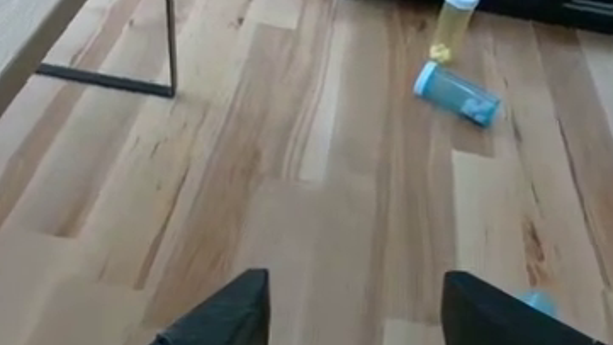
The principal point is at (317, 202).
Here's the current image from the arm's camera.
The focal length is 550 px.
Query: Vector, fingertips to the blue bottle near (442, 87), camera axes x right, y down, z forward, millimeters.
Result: (86, -106, 309)
